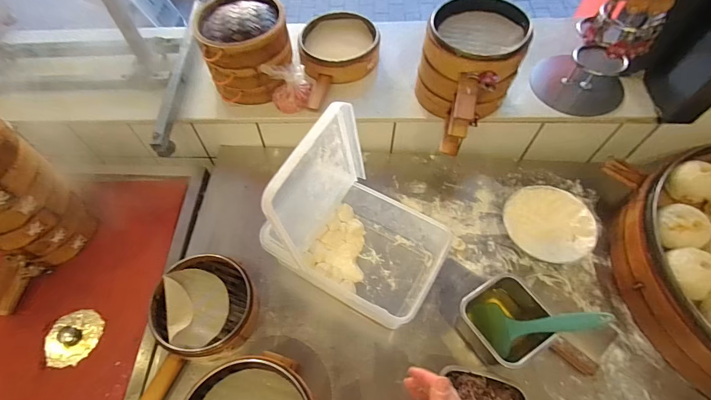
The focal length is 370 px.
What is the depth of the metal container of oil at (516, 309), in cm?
60.0
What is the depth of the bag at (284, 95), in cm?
75.3
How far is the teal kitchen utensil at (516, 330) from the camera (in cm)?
55.8
